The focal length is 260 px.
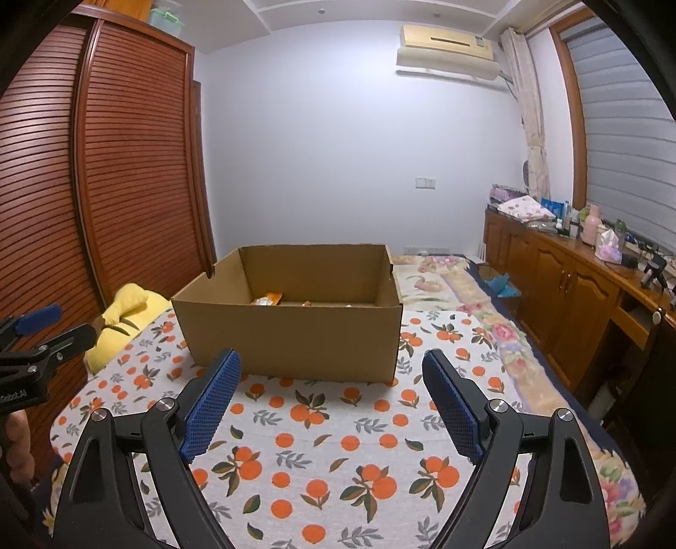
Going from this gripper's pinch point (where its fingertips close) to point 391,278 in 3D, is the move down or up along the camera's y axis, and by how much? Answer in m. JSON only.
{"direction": "up", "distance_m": 0.039}

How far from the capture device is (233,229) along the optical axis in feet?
7.678

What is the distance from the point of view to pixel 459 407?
74mm

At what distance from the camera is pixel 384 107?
175.6 cm

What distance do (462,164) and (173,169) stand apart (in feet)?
6.984

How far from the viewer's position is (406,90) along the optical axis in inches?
65.66

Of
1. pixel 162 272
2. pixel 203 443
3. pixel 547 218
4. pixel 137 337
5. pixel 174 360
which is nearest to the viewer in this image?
pixel 203 443

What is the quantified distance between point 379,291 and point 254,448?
34.1 cm

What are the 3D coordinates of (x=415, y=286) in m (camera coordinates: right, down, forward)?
(0.406, 0.034, 1.210)

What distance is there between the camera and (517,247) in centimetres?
151.4

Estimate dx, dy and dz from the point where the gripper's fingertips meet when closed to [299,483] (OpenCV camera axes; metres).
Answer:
(-0.033, 0.168, 0.071)

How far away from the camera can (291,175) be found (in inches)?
82.11

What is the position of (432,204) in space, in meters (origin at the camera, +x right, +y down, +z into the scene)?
(0.867, -0.649, 2.058)

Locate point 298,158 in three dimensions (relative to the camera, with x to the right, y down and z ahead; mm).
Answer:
(-278, -1022, 2020)

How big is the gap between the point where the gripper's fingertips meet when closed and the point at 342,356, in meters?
0.196

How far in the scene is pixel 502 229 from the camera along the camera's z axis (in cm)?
172.9

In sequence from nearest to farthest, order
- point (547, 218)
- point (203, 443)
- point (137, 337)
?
point (203, 443), point (137, 337), point (547, 218)

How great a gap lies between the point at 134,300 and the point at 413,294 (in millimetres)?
1099

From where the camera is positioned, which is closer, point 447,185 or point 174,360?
point 174,360

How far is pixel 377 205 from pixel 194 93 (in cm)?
196.6

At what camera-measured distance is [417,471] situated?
7.97 inches

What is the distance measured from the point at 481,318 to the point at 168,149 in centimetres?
159.6

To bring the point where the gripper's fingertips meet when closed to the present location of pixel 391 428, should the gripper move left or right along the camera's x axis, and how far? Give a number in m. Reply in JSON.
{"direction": "right", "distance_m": 0.069}

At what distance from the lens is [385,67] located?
159.3 centimetres

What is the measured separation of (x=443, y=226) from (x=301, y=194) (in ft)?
4.214

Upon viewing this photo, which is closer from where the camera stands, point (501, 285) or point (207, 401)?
point (207, 401)
